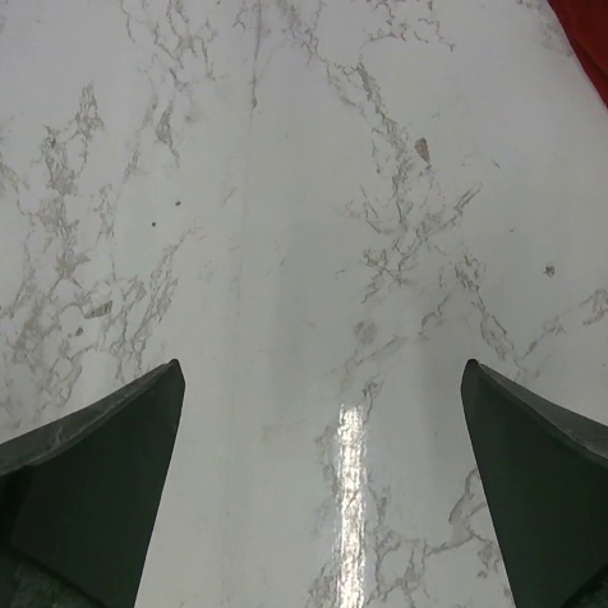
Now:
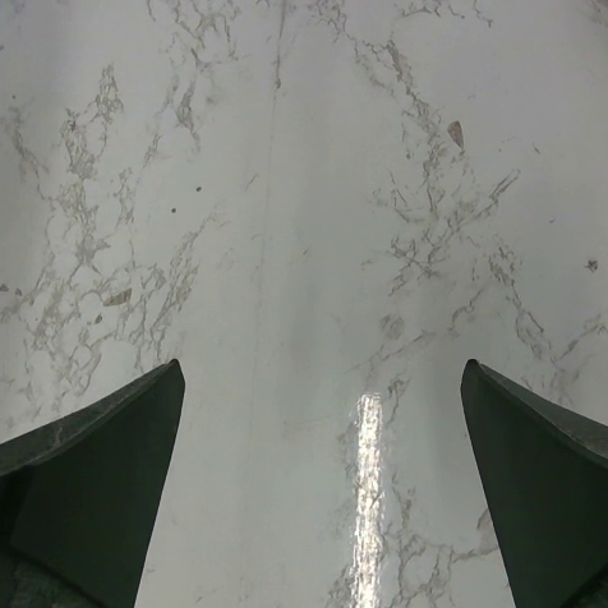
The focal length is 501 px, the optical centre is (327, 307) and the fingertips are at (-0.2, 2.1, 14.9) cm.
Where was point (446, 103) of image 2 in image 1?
[412, 121]
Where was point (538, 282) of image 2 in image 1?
[500, 288]
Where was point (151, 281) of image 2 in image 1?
[131, 293]
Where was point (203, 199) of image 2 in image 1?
[182, 213]
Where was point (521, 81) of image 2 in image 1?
[482, 101]
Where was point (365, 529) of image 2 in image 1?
[343, 528]
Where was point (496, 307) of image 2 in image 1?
[462, 311]
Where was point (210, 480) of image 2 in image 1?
[191, 486]
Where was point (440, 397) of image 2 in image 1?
[410, 398]
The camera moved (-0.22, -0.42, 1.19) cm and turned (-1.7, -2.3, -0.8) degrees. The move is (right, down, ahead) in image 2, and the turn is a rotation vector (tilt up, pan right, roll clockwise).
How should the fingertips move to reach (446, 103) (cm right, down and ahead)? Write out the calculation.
Match in image 1: (412, 121)
Lens distortion: small
With the camera's turn undone = (412, 121) rotated by (1.7, 2.3, 0.8) degrees = (437, 104)
Shift in x = 437 − 446 = -9 px, too small to triangulate
Estimated depth ≈ 26.4 cm
Right of the camera ≈ 6.3 cm
Down from the camera ≈ -10.9 cm
From the fingertips = (right, down, depth) − fingertips = (6.3, -10.9, 26.4) − (-0.2, 2.1, 14.9) = (6.5, -13.0, 11.5) cm
Between the fingers? no
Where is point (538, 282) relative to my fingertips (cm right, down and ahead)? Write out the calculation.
Match in image 1: (500, 288)
Lens distortion: small
With the camera's turn undone = (500, 288) rotated by (1.7, 2.3, 0.8) degrees = (523, 275)
Shift in x = 523 − 538 = -15 px
Pixels from centre = 523 − 327 = 196 px
Depth = (focal length × move right − pixels from centre × move ahead) / shift = (501 × (-0.22) − 196 × 1.19) / (-15) = (-110.22 − 233.24) / (-15) = -343.46 / (-15) = 22.9 cm
Right of the camera = (x − centre x) × depth / focal length = (538 − 327) × 22.9 / 501 = 9.6 cm
Down from the camera = (y − centre y) × depth / focal length = (282 − 307) × 22.9 / 501 = -1.1 cm
From the fingertips = (right, down, depth) − fingertips = (9.6, -1.1, 22.9) − (-0.2, 2.1, 14.9) = (9.8, -3.2, 8.0) cm
Between the fingers? no
